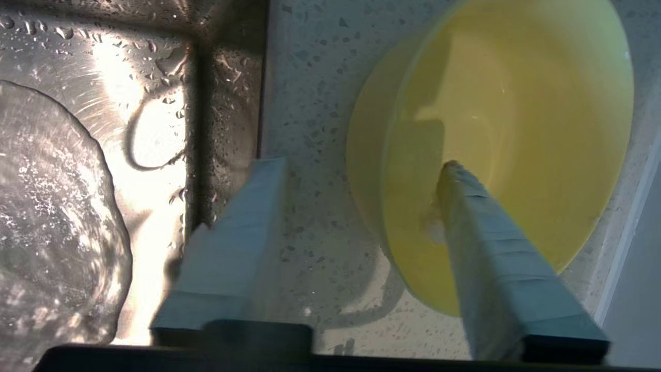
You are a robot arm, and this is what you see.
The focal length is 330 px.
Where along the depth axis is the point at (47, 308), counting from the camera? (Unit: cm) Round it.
Its depth is about 30 centimetres.
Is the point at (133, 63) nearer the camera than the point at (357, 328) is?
Nope
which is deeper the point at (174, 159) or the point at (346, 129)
The farther one is the point at (174, 159).
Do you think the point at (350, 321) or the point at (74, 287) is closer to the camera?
The point at (350, 321) is the nearer one.
